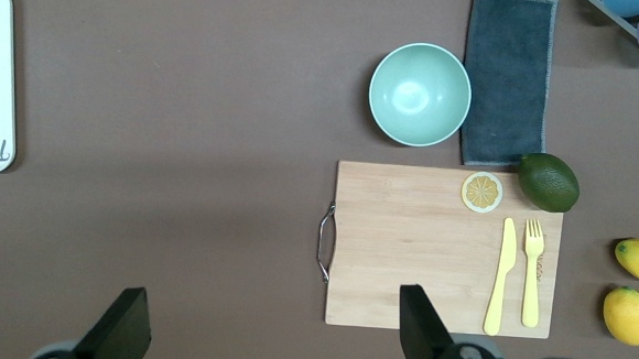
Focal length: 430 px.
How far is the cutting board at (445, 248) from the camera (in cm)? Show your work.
True size ≈ 32.1 cm
Edges: (335, 241), (557, 257)
Size in pixels = √((557 − 335)² + (257 − 241)²) = 223 px
Depth = focal length × true size / size in pixels = 430 × 32.1 / 223 = 61.9 cm
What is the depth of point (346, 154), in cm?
60.0
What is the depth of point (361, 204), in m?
0.59
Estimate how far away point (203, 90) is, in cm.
59.1
